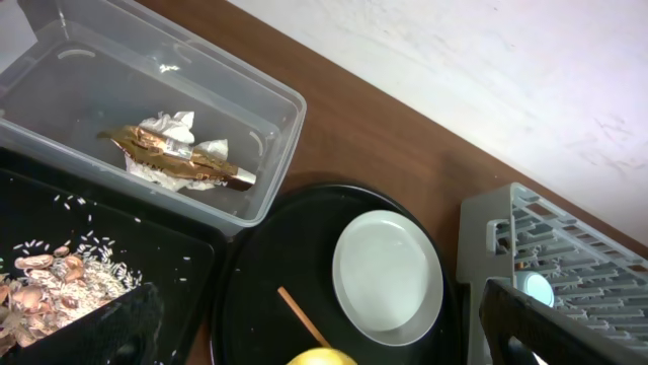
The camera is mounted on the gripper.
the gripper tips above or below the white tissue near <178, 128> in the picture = below
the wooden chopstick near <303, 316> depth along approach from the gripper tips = 23.1 cm
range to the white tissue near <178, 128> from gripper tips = 34.8 cm
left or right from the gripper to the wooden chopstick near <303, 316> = left
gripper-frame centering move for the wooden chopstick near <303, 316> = left 2.8 cm, then down 26.6 cm
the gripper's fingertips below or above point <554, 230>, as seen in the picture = below
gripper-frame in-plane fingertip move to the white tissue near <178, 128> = left 17.1 cm, then down 3.8 cm
